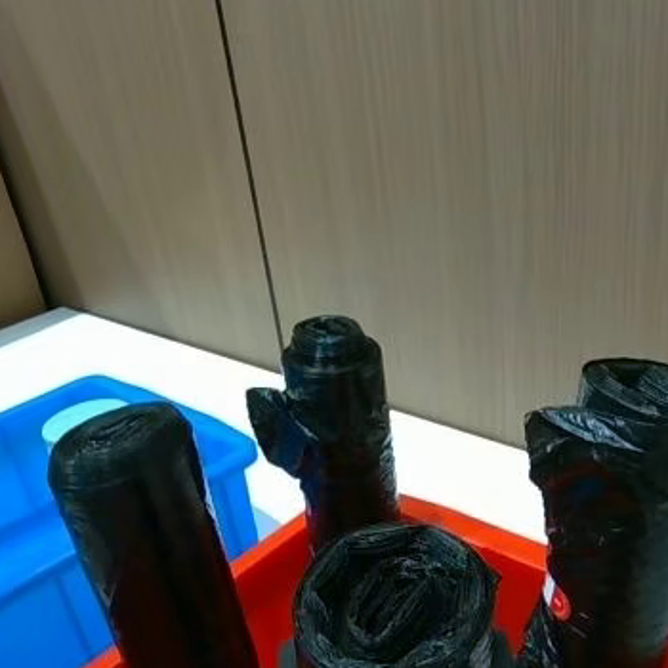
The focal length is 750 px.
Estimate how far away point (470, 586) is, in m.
0.141
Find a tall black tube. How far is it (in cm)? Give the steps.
Pixel: (126, 487)
Endpoints: (109, 620), (231, 579)
Span in pixels = √((231 − 109)² + (620 − 579)²) = 129 px
True span ≈ 3.9 cm
Distance from the camera = focal length × true span / span in pixels = 750 × 3.9 / 129 = 22.7 cm
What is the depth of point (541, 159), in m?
0.404
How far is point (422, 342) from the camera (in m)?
0.525
